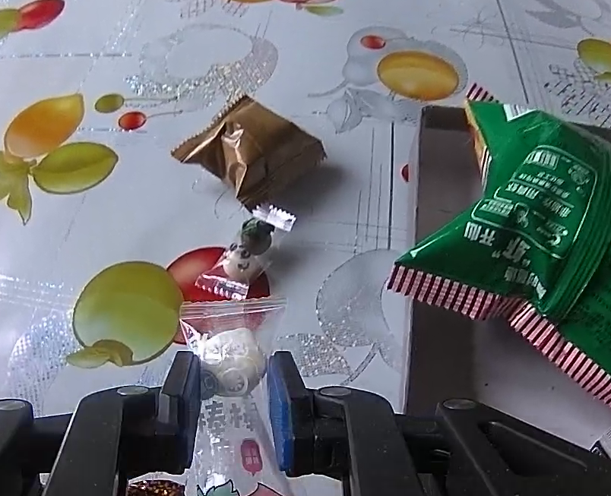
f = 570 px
**Question:** Give me the range from the camera to the small panda candy at pixel (247,257).
**Answer:** about 0.254 m

**Question:** Give me the range from the camera to the brown pouch at pixel (250,153).
**Answer:** about 0.269 m

**Question:** Give me the range from the camera to pixel (471,364).
**Answer:** about 0.232 m

**Question:** Give me the range from the camera to the green snack bag at pixel (551,233).
**Answer:** about 0.190 m

